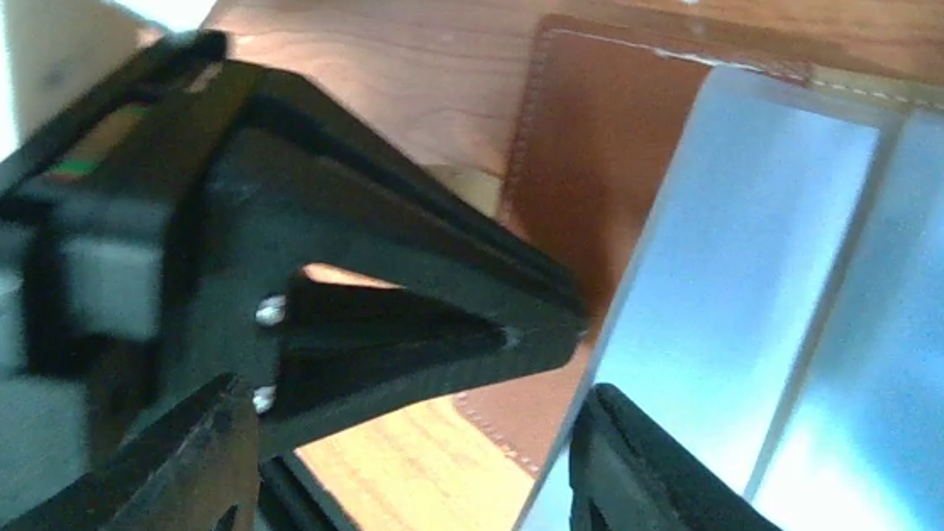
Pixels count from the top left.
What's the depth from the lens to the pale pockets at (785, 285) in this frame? 0.115 m
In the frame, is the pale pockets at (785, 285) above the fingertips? Yes
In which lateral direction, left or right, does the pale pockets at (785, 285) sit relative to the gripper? Right
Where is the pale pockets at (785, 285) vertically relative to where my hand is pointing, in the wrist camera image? 0.003 m up
